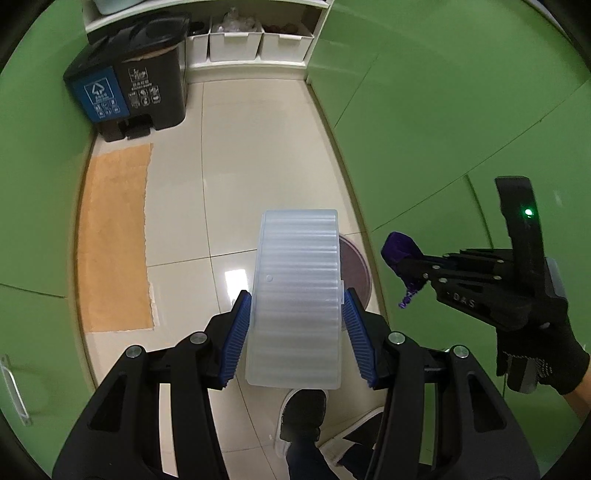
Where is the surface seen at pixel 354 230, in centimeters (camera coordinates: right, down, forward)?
(19.0, -2.9, 71.2)

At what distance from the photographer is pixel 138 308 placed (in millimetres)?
493

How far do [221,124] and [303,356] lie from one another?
811 millimetres

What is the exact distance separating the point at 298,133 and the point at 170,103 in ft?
1.55

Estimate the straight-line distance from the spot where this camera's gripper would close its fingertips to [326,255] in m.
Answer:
0.03

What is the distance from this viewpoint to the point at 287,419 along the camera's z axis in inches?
18.48

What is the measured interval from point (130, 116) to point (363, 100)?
2.471ft

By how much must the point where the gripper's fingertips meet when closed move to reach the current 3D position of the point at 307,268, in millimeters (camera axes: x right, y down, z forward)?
(7, -18, 0)

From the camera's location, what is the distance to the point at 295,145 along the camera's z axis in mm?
753

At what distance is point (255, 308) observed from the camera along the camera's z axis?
0.405 ft

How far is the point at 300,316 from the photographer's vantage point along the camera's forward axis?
12.0 centimetres

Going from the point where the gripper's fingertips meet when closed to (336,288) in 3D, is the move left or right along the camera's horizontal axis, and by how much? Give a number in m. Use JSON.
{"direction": "right", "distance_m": 0.024}

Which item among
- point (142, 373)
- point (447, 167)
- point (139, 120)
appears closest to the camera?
point (142, 373)

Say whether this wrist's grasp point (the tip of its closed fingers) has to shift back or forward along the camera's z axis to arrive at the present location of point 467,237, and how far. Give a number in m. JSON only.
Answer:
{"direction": "forward", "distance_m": 0.204}

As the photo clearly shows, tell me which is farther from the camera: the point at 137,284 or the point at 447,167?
the point at 137,284

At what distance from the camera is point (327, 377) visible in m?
0.11

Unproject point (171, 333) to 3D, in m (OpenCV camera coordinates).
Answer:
(-0.327, 0.249, 0.502)

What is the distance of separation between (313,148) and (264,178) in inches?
8.82

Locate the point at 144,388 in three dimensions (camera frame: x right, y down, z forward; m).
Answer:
(-0.049, 0.049, 0.049)

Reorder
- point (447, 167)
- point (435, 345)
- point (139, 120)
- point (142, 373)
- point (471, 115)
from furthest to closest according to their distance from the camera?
point (139, 120) → point (435, 345) → point (447, 167) → point (471, 115) → point (142, 373)

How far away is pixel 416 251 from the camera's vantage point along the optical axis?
0.21 meters

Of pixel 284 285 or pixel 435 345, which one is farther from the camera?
pixel 435 345

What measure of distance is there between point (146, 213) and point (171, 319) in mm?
315

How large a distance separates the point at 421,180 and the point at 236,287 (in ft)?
1.71

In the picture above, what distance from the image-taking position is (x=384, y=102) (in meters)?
0.47

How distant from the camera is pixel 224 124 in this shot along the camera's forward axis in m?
0.71

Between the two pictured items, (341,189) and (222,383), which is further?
(341,189)
